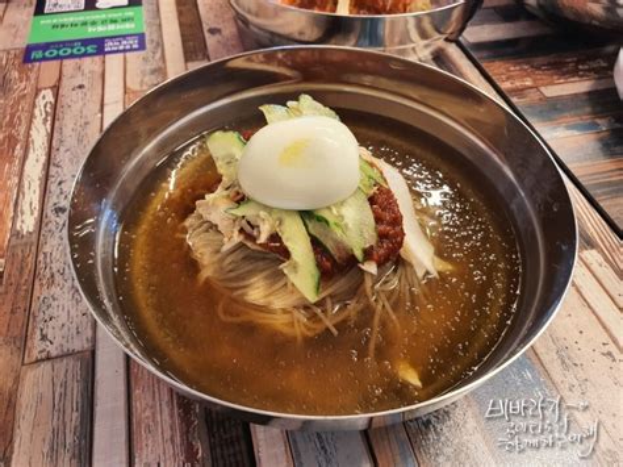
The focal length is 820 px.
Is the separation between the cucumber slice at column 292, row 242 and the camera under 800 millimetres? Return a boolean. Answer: True
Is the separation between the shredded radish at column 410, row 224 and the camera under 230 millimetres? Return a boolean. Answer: False
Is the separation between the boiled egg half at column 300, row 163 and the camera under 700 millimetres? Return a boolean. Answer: True
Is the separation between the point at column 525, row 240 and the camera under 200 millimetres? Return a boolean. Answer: False
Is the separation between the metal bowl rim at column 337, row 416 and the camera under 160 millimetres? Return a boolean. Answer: False
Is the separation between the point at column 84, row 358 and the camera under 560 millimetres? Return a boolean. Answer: True
